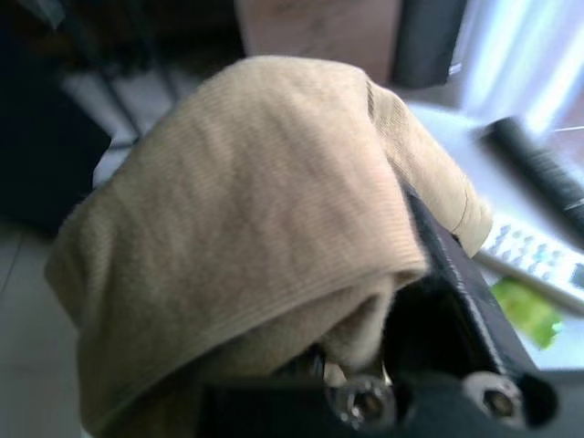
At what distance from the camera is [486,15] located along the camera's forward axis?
799mm

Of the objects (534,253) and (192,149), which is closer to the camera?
(192,149)

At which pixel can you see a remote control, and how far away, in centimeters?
[537,250], 26.0 centimeters

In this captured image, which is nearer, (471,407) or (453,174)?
(471,407)

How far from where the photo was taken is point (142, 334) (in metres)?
0.066

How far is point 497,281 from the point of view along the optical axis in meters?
0.267

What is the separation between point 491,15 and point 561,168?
628 millimetres

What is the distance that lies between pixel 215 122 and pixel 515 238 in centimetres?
27.2

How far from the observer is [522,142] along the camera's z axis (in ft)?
1.127

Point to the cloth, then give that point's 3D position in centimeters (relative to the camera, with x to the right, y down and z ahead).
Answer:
(237, 192), at (-0.9, -0.3, 5.8)

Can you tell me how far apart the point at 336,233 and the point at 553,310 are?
0.890 ft

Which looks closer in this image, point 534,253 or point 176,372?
point 176,372

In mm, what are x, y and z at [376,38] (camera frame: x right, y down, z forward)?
(207, -431, 902)

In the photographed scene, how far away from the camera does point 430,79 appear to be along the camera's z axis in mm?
1001

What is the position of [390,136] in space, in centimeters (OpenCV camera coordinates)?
(2.5, -2.0, 9.3)

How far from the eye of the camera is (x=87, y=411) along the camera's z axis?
0.075 meters

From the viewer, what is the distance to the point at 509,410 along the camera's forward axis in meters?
0.057

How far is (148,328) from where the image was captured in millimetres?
66

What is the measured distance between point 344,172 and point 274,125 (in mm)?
14
